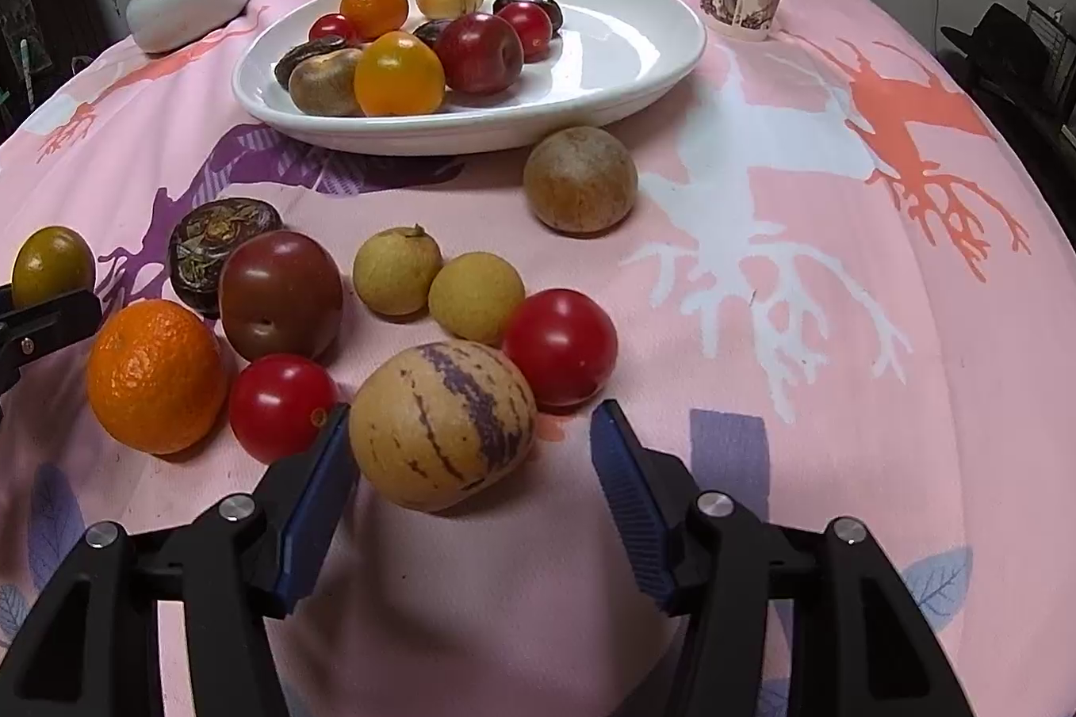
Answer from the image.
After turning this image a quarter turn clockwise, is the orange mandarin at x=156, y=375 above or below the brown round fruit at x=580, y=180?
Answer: above
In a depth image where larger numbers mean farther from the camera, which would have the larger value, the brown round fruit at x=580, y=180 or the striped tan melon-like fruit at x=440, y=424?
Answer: the brown round fruit
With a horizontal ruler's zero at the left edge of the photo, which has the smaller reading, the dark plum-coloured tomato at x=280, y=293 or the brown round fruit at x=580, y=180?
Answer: the dark plum-coloured tomato
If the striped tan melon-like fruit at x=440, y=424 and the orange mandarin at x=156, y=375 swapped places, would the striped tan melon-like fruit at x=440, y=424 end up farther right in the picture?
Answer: no
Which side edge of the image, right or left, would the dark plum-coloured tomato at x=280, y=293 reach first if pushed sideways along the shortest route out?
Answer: left
